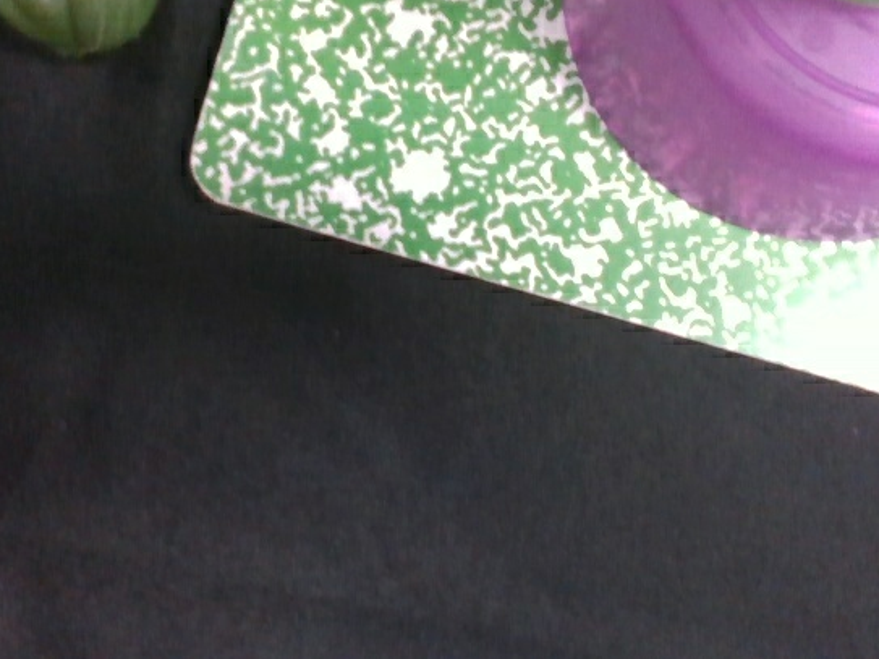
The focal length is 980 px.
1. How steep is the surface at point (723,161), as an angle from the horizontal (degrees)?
77
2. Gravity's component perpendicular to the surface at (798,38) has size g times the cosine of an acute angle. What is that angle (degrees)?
19
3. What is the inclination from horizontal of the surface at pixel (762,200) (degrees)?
75
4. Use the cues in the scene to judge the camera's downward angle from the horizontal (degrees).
88
